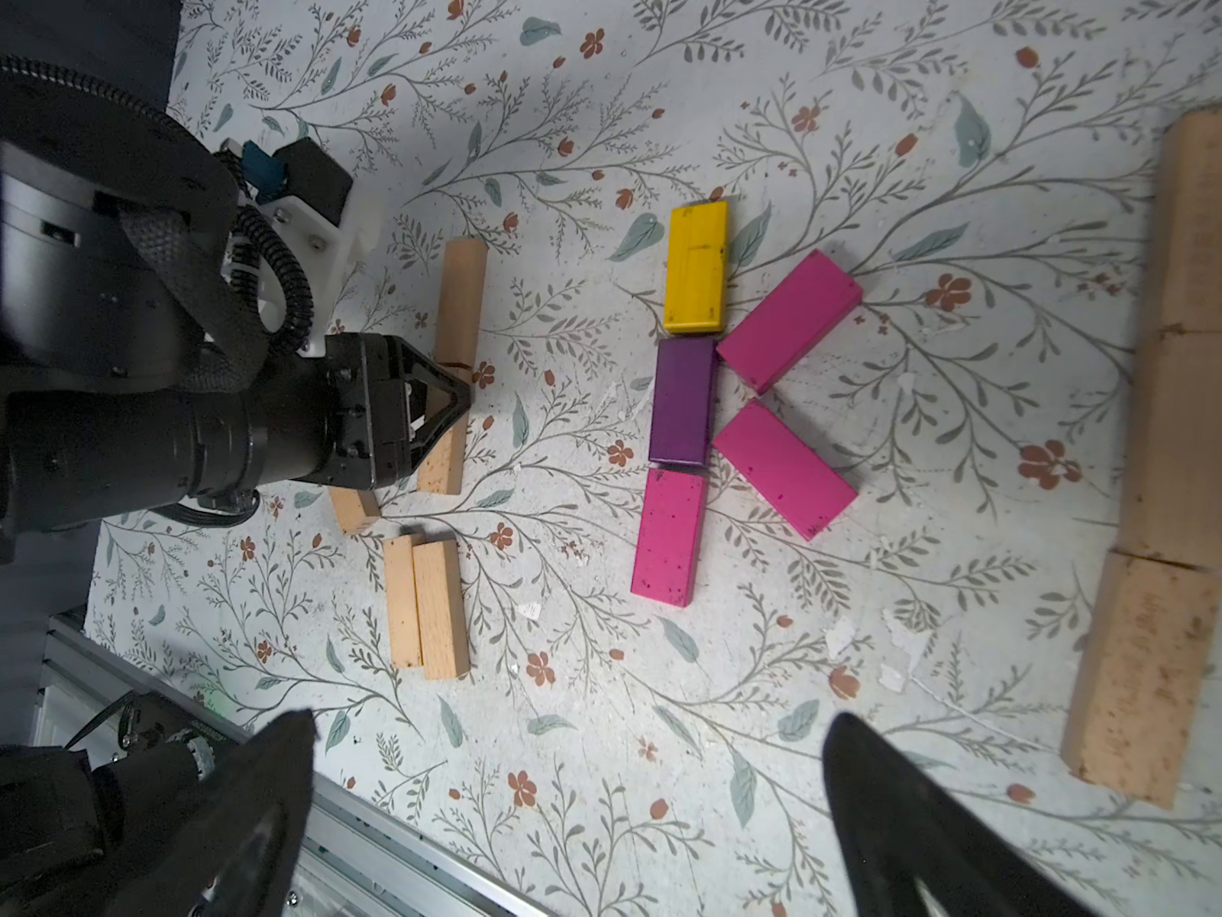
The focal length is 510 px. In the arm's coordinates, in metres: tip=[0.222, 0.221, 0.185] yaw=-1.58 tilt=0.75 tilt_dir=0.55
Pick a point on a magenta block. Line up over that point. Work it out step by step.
Magenta block: at (816, 294)
Where the gripper would land: (736, 615)
Offset right in the picture ≈ 0.045 m
Offset up in the picture ≈ 0.138 m
Picture right, in the arm's axes = (cos(yaw), sin(yaw)) = (cos(-1.58), sin(-1.58)) = (-0.009, -1.000)
Picture up, in the arm's axes = (-sin(yaw), cos(yaw)) = (1.000, -0.009)
Move = offset right * picture right + offset up * picture up = 0.045 * (-0.009, -1.000) + 0.138 * (1.000, -0.009) = (0.138, -0.046) m
New position = tip + move = (0.222, 0.221) + (0.138, -0.046) = (0.360, 0.175) m
Distance to move = sqrt(0.138^2 + (-0.046)^2) = 0.145 m
Already lined up (within 0.02 m)? 0.145 >= 0.02, so no
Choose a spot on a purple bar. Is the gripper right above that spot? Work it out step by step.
Purple bar: at (683, 354)
Where the gripper would land: (736, 615)
Offset right in the picture ≈ -0.017 m
Offset up in the picture ≈ 0.121 m
Picture right, in the arm's axes = (cos(yaw), sin(yaw)) = (cos(-1.58), sin(-1.58)) = (-0.009, -1.000)
Picture up, in the arm's axes = (-sin(yaw), cos(yaw)) = (1.000, -0.009)
Move = offset right * picture right + offset up * picture up = -0.017 * (-0.009, -1.000) + 0.121 * (1.000, -0.009) = (0.121, 0.016) m
New position = tip + move = (0.222, 0.221) + (0.121, 0.016) = (0.343, 0.237) m
Distance to move = sqrt(0.121^2 + 0.016^2) = 0.122 m
Lined up (within 0.02 m)? 0.122 >= 0.02, so no
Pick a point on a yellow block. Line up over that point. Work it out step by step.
Yellow block: at (699, 224)
Where the gripper would land: (736, 615)
Offset right in the picture ≈ -0.007 m
Offset up in the picture ≈ 0.182 m
Picture right, in the arm's axes = (cos(yaw), sin(yaw)) = (cos(-1.58), sin(-1.58)) = (-0.009, -1.000)
Picture up, in the arm's axes = (-sin(yaw), cos(yaw)) = (1.000, -0.009)
Move = offset right * picture right + offset up * picture up = -0.007 * (-0.009, -1.000) + 0.182 * (1.000, -0.009) = (0.182, 0.005) m
New position = tip + move = (0.222, 0.221) + (0.182, 0.005) = (0.404, 0.226) m
Distance to move = sqrt(0.182^2 + 0.005^2) = 0.182 m
Already lined up (within 0.02 m)? 0.182 >= 0.02, so no
